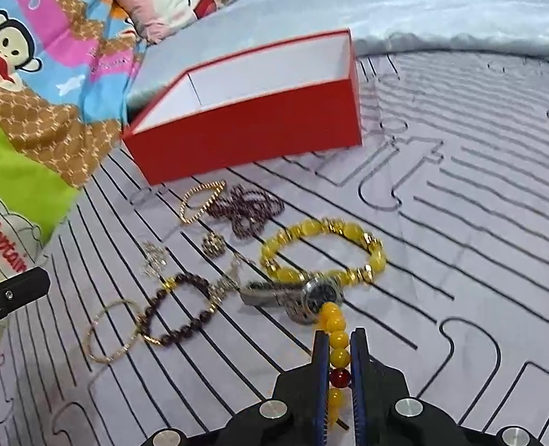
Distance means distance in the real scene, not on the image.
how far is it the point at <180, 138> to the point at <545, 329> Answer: about 32.1 cm
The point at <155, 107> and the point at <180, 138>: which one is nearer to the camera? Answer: the point at <180, 138>
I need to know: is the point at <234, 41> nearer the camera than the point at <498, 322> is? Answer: no
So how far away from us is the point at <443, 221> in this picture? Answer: about 21.0 cm
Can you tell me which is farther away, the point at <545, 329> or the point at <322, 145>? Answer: the point at <322, 145>
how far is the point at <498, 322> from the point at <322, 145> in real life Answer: about 20.6 cm
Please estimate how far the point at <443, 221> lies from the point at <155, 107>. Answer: about 33.4 cm
